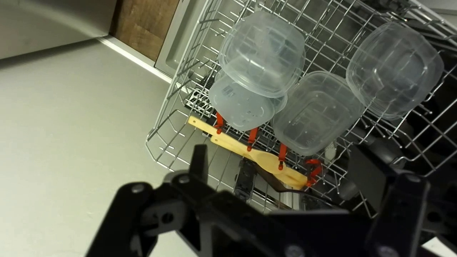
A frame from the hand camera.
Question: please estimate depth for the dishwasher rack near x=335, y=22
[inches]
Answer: 22.7 in.

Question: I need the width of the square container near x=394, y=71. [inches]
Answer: roughly 6.2 in

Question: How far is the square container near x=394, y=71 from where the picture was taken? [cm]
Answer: Looks like 49.3 cm.

